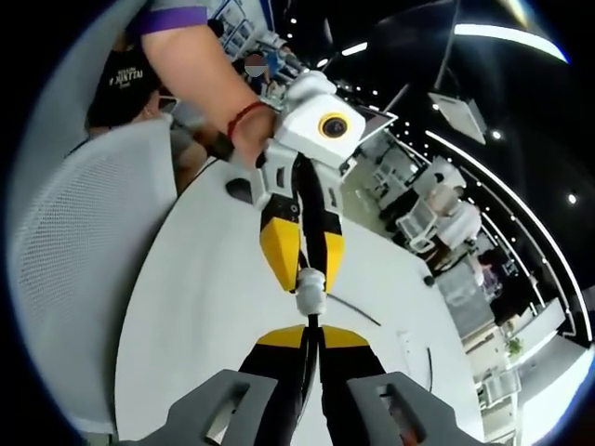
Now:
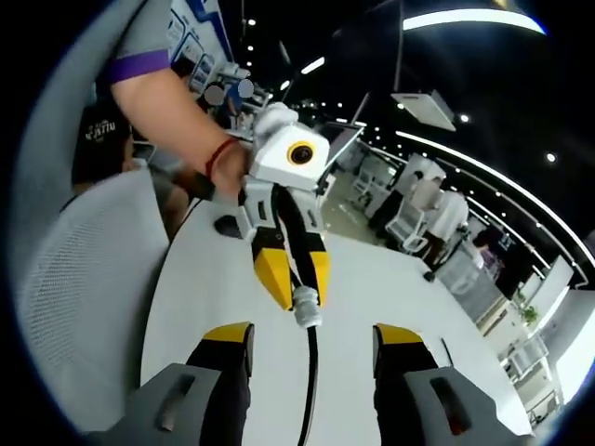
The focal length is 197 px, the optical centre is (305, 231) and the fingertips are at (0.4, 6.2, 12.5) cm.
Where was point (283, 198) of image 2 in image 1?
[304, 170]
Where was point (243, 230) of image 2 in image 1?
[255, 195]
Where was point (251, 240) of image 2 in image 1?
[263, 206]
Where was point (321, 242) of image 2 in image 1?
[338, 225]
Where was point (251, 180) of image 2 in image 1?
[274, 145]
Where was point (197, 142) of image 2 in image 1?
[223, 100]
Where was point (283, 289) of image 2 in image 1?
[288, 267]
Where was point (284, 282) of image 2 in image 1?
[291, 259]
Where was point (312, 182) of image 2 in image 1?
[340, 159]
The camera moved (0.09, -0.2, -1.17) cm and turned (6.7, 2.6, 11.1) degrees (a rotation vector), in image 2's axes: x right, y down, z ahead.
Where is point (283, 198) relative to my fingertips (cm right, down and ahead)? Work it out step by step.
Match in image 1: (304, 170)
Lens distortion: small
Without the rotation = (304, 170) rotated by (-6.7, -2.6, -11.1) degrees = (286, 196)
Shift in x = 286 - 283 = 3 px, too small to triangulate
Depth by eye ~ 21.1 cm
Right of the camera ~ -2.5 cm
Down from the camera ~ -3.6 cm
From the fingertips = (right, down, depth) - fingertips = (-2.5, -3.6, 21.1) - (0.4, 6.2, 12.5) = (-2.9, -9.8, 8.6) cm
Between the fingers? no
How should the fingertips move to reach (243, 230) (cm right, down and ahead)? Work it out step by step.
Match in image 1: (255, 195)
Lens distortion: small
Without the rotation = (255, 195) rotated by (-6.7, -2.6, -11.1) degrees = (242, 229)
Shift in x = 242 - 243 = -1 px, too small to triangulate
Depth by eye ~ 16.6 cm
Right of the camera ~ -5.5 cm
Down from the camera ~ -0.1 cm
From the fingertips = (right, down, depth) - fingertips = (-5.5, -0.1, 16.6) - (0.4, 6.2, 12.5) = (-5.9, -6.3, 4.1) cm
Between the fingers? no
